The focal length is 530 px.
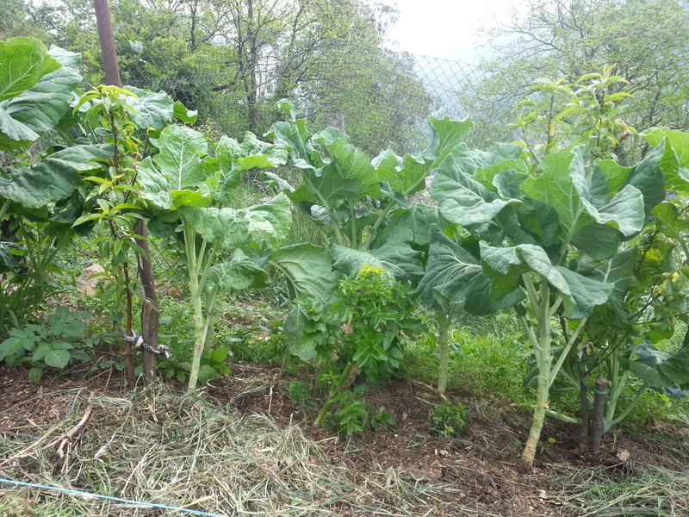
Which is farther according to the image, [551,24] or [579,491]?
[551,24]

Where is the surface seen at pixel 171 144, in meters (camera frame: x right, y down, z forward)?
(-0.78, -0.52, 2.41)

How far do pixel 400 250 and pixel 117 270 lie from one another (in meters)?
1.25

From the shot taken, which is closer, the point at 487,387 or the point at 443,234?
the point at 443,234

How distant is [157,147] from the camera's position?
8.73ft

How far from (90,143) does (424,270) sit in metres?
1.75

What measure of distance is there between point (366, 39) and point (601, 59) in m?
3.82

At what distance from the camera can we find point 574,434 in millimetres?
2480

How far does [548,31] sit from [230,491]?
9087 mm

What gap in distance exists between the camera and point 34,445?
6.42ft

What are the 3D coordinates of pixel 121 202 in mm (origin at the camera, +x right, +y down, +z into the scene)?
(-879, -223, 2104)

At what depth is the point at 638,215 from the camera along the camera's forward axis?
174 centimetres

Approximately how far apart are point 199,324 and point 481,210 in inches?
51.3

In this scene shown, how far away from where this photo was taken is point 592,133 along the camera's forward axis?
241 centimetres

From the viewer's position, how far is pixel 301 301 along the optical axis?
2377 mm

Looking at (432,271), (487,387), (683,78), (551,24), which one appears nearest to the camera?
(432,271)

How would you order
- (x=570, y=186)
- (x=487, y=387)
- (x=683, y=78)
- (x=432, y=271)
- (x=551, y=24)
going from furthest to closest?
(x=551, y=24) > (x=683, y=78) > (x=487, y=387) > (x=432, y=271) > (x=570, y=186)

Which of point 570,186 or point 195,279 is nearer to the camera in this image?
point 570,186

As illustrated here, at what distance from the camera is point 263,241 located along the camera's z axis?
240 centimetres

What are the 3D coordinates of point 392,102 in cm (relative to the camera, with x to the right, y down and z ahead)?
(80, -261, 895)

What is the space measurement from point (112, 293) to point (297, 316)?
795 mm

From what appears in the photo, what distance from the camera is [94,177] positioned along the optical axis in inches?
80.4

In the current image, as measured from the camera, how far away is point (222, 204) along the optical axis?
243 cm
